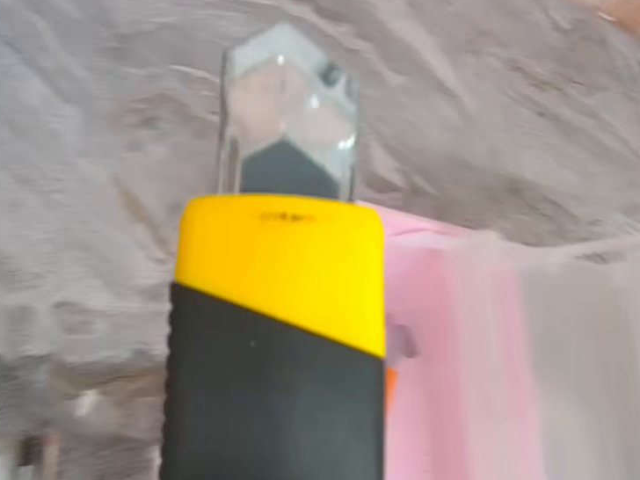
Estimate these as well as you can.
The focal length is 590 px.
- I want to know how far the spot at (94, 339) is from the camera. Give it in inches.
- The spot at (94, 339) has a depth from the camera of 10.4 in.
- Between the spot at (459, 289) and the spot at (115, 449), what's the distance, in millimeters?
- Between the spot at (459, 289) and the spot at (115, 449), the distance is 178 mm.
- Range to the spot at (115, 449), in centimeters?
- The z-distance from the camera to the spot at (115, 449) is 25.1 cm.
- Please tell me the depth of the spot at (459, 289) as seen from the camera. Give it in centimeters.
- The camera is separated from the spot at (459, 289) by 29.7 cm.
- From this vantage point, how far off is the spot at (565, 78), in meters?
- The camera sees the spot at (565, 78) at a depth of 0.610 m.
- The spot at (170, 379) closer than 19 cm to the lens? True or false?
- True
